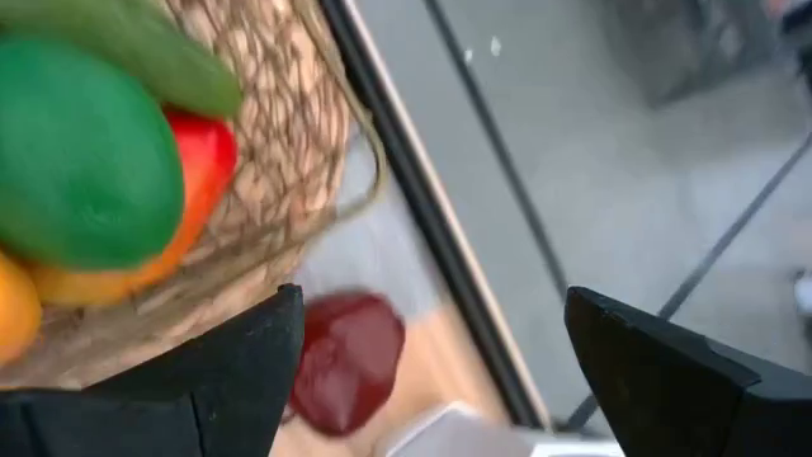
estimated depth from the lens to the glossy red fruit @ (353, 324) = 9.7 in
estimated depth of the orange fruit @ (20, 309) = 5.0 in
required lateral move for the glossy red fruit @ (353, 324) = left
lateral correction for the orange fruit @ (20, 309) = left 5.1 in
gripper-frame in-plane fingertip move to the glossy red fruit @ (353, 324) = left 1.6 in, down 3.3 in
